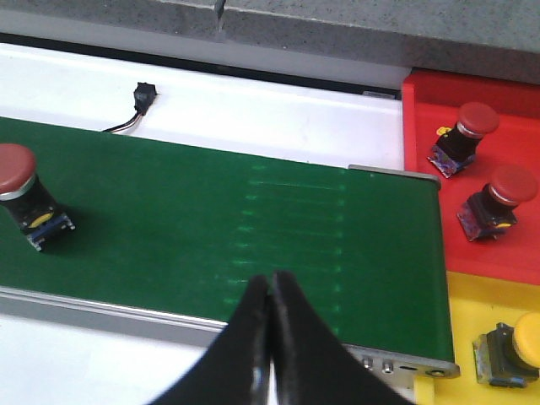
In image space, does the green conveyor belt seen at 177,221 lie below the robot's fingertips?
Nope.
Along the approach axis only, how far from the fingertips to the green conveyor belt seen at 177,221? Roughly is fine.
About 8 inches along the axis.
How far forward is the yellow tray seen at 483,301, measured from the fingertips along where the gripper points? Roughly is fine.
It's 8 inches.
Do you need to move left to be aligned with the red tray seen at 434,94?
nope
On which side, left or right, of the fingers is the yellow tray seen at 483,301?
Right.
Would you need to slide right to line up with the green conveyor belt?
nope
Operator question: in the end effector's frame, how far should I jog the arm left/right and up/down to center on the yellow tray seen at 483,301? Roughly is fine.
You'd move 7 inches right and 6 inches down.
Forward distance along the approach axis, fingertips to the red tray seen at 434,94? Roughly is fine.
Something like 16 inches.
